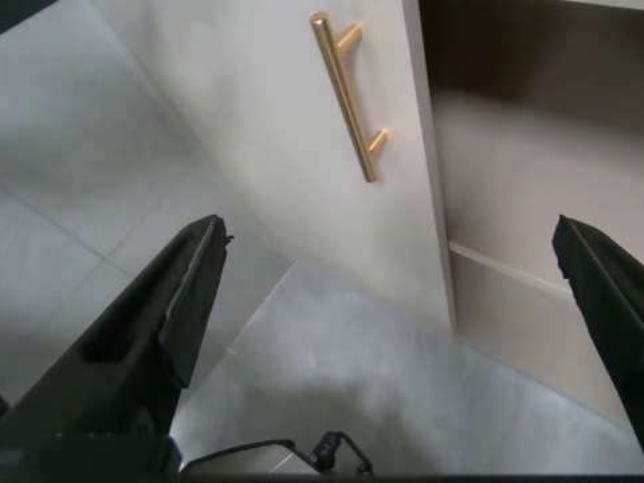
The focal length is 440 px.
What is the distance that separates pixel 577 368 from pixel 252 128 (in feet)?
1.899

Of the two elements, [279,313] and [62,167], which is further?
[279,313]

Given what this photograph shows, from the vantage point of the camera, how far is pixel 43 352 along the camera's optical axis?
0.685 metres

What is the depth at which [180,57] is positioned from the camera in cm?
48.7

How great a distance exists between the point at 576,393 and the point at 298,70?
1.979ft

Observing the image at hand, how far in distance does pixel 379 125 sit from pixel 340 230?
27.4 centimetres

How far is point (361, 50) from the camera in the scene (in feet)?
1.009

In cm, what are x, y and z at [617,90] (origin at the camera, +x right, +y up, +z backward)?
(38.4, 19.6, -53.0)

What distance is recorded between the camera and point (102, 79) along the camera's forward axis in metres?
0.585

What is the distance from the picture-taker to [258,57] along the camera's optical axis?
39.2 centimetres

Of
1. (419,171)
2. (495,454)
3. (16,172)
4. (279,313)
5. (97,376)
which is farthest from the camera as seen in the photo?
(279,313)

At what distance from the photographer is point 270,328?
1011mm

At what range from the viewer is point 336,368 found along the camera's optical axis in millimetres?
916

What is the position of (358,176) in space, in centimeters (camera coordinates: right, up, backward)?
(4.0, 6.9, -46.3)

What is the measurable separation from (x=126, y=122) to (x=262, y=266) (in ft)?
1.446

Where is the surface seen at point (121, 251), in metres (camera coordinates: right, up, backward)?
(-0.311, -0.015, -0.711)

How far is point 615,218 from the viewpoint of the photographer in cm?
45.3

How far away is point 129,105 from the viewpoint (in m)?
0.624

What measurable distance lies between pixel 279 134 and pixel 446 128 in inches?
9.23

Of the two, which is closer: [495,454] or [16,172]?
[16,172]

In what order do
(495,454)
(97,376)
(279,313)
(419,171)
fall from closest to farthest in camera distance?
(97,376) → (419,171) → (495,454) → (279,313)

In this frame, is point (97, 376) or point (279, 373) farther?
point (279, 373)

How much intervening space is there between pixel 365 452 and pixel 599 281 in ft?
2.722
